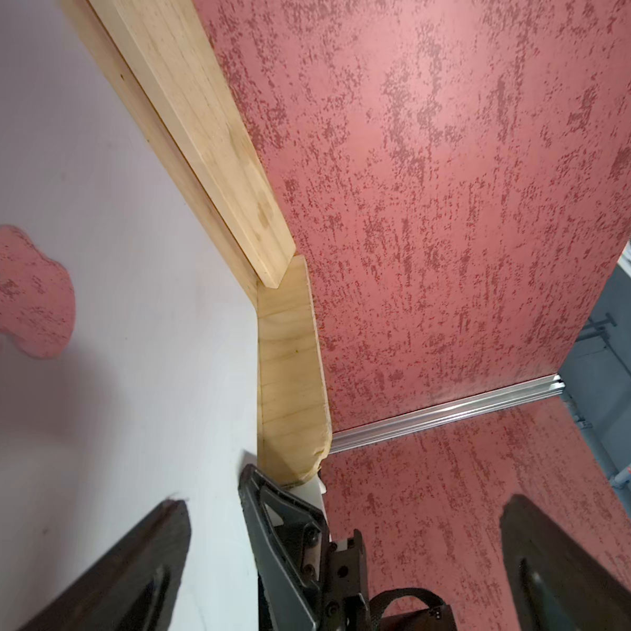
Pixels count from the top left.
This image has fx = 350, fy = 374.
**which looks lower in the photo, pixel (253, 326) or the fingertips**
the fingertips

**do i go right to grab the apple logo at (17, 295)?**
no

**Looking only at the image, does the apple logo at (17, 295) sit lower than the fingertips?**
no

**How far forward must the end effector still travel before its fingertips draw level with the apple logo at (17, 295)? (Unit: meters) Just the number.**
0.020

